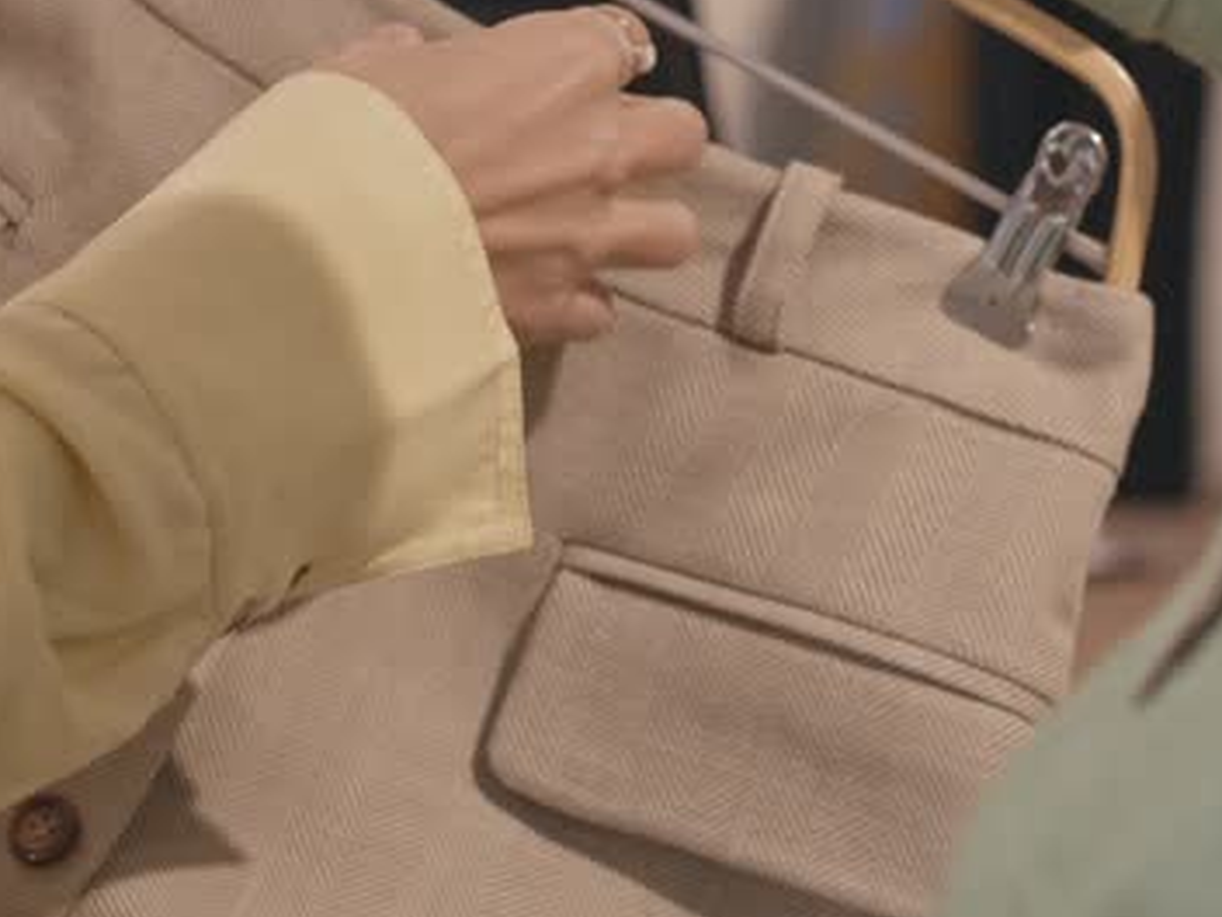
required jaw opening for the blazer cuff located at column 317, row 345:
8 cm
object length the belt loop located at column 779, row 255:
5 cm
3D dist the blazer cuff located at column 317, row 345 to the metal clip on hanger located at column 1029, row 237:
20 cm
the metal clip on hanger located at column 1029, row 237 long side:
6 cm
